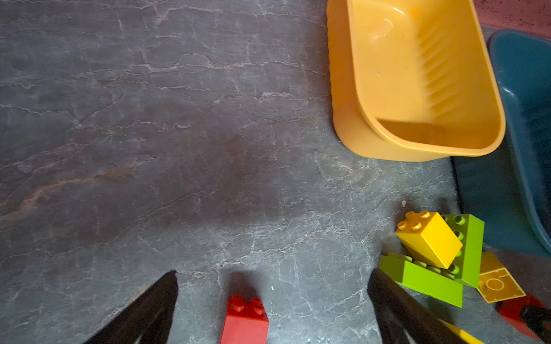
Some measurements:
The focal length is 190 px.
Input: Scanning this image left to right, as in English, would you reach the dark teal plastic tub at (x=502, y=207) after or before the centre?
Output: after
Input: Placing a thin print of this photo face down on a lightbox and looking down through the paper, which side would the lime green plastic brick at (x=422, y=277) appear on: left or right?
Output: left
